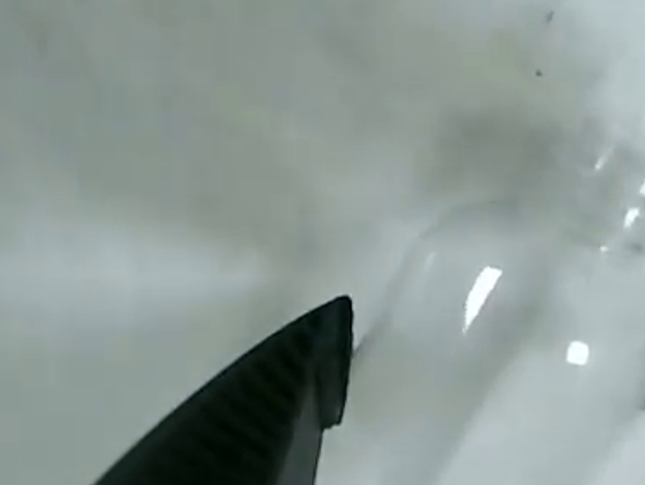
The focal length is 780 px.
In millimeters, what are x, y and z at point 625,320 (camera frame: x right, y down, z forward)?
(58, 15, 145)

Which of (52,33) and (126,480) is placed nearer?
(126,480)

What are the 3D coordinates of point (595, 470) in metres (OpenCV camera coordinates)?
(0.058, 0.049, 0.159)

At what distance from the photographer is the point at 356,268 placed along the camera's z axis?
0.146 metres

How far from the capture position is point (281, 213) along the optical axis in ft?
0.469

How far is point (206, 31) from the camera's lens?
0.433ft

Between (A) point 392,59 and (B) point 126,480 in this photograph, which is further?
(A) point 392,59

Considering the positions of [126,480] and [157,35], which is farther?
[157,35]

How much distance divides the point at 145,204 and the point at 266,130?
2.6cm

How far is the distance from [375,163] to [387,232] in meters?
0.013

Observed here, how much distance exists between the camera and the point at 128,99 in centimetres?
13.7

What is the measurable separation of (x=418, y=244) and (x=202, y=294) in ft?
0.136

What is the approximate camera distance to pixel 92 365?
0.157m

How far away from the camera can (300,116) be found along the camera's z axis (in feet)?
0.445

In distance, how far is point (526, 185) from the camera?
13.8 cm

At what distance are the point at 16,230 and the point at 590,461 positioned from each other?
0.121 meters

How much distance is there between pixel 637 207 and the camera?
13.7 cm
